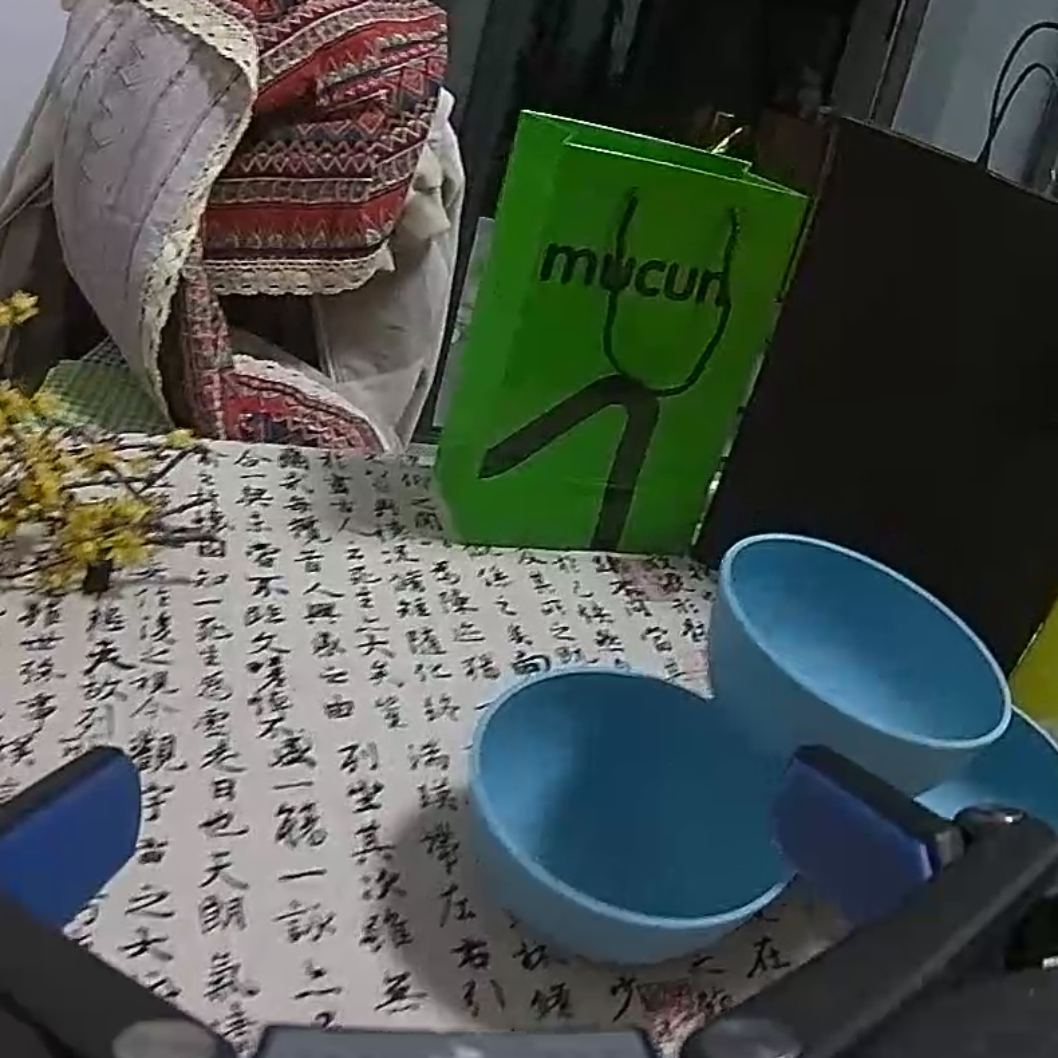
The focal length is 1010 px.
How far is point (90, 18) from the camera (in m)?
1.029
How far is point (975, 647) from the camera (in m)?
0.447
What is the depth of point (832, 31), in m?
2.983
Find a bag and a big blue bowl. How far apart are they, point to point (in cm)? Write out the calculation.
Bag: pixel (639, 267), depth ≈ 59.9 cm
Big blue bowl: pixel (1025, 768), depth ≈ 51.0 cm
Difference in the image plane ≈ 37.4 cm
Depth difference = 59.9 - 51.0 = 8.9 cm
Straight-line distance = √(difference in the image plane² + depth difference²) = √(37.4² + 8.9²) = 38.4 cm
